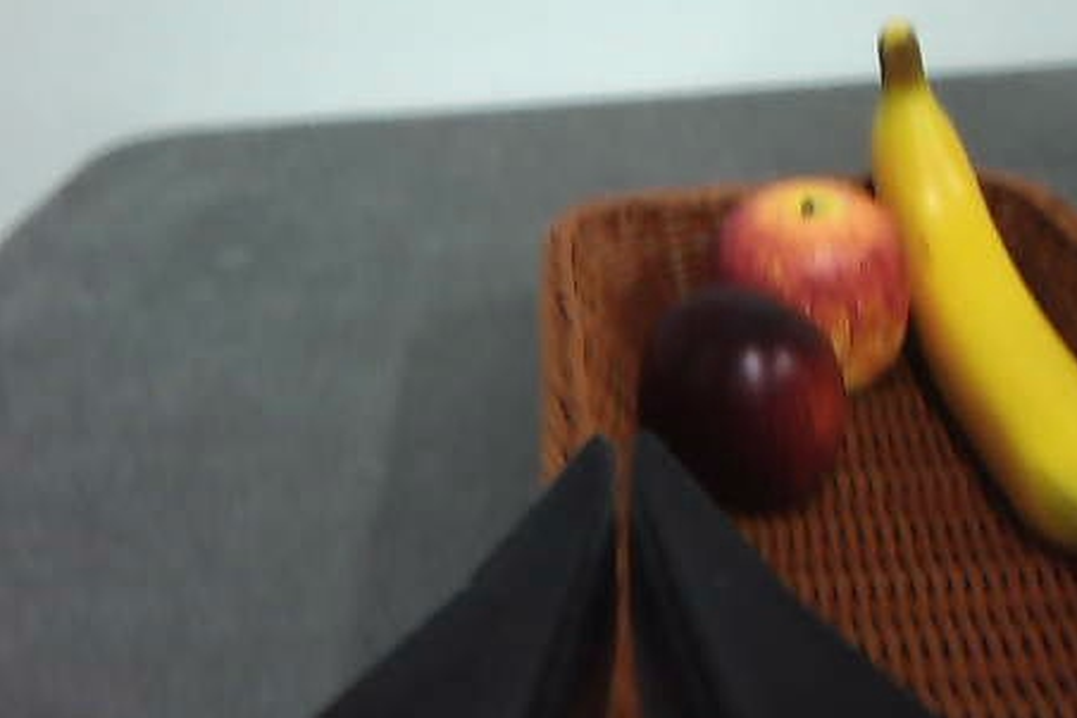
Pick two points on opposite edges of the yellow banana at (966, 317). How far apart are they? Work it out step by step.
Real size ≈ 3.9 cm
Endpoints: (921, 342), (1026, 285)
Size in pixels = √((1026 − 921)² + (342 − 285)²) = 119 px
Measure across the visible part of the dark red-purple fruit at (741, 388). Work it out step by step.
Real size ≈ 6.8 cm
Endpoints: (667, 314), (828, 476)
Size in pixels = √((828 − 667)² + (476 − 314)²) = 228 px
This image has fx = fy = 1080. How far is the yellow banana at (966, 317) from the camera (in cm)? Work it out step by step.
Depth = focal length × real size / size in pixels = 1080 × 3.9 / 119 = 35.4 cm
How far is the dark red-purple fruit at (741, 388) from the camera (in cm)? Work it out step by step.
Depth = focal length × real size / size in pixels = 1080 × 6.8 / 228 = 32.2 cm
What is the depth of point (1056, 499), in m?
0.294
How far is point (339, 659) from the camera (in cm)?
30.0
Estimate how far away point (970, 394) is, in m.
0.338
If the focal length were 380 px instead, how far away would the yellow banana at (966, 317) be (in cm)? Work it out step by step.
Depth = focal length × real size / size in pixels = 380 × 3.9 / 119 = 12.5 cm
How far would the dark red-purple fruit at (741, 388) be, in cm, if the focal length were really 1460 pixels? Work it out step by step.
Depth = focal length × real size / size in pixels = 1460 × 6.8 / 228 = 43.5 cm
